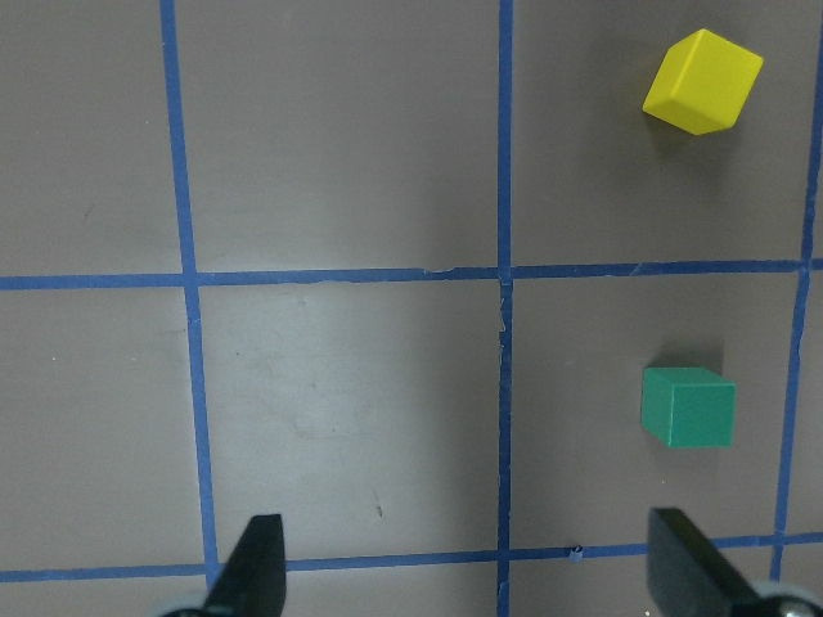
1. i need the depth for the green cube at (688,406)
a: 57 in
b: 31 in
c: 104 in
d: 17 in
d
2. Confirm or deny: the yellow cube at (704,84) is wider than 1.2 in.
a: No
b: Yes
b
3. Let me know the depth of the yellow cube at (704,84).
a: 16 in
b: 32 in
a
